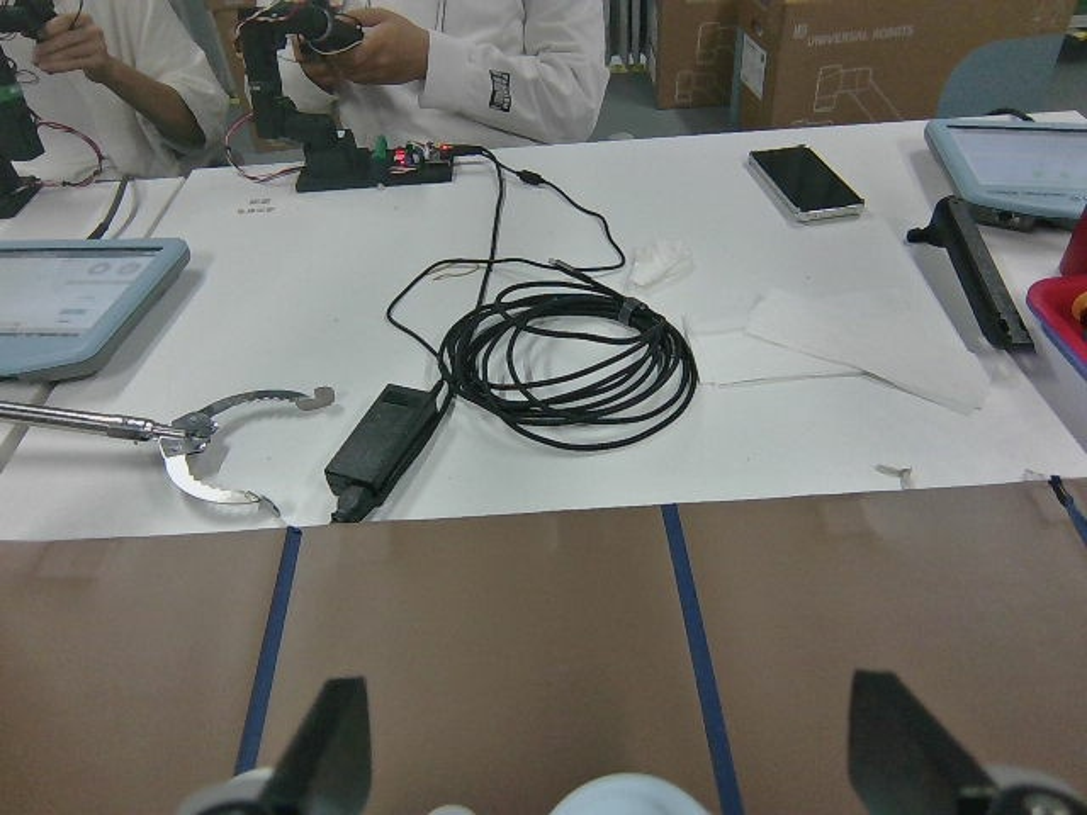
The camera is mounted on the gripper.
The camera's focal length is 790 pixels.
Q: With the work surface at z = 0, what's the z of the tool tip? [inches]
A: 12.4 inches
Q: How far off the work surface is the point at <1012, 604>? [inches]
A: 3.0 inches
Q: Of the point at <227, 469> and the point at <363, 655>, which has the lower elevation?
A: the point at <227, 469>
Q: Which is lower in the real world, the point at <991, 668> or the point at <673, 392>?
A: the point at <673, 392>
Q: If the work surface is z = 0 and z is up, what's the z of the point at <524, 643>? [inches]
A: 3.0 inches
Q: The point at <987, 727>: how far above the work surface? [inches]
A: 3.0 inches
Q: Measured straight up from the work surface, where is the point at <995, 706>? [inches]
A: 3.0 inches
